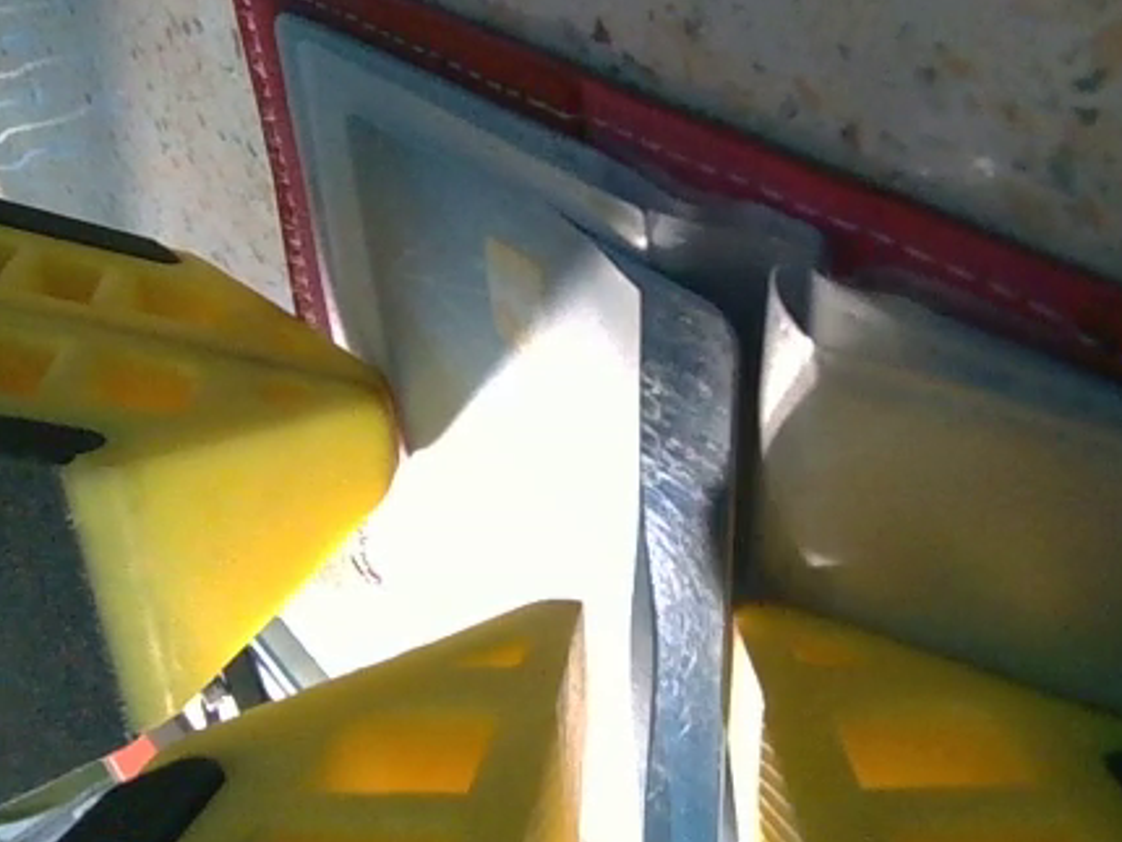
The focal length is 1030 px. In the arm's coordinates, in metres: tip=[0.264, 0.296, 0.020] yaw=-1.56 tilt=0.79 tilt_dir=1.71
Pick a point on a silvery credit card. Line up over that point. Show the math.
Silvery credit card: at (690, 499)
Where the gripper would land: (673, 637)
Error right in the image ≈ 0.000 m
Error up in the image ≈ 0.017 m
Image right, in the arm's axes = (cos(yaw), sin(yaw)) = (cos(-1.56), sin(-1.56)) = (0.011, -1.000)
Image up, in the arm's axes = (-sin(yaw), cos(yaw)) = (1.000, 0.011)
Move = error right × image right + error up × image up = 0.000 × (0.011, -1.000) + 0.017 × (1.000, 0.011) = (0.017, 0.000) m
Goal = tip + move = (0.264, 0.296) + (0.017, 0.000) = (0.281, 0.296) m
Length of the move = √(0.017² + 0.000²) = 0.017 m
Already lined up (within 0.02 m)? 0.017 < 0.02, so yes
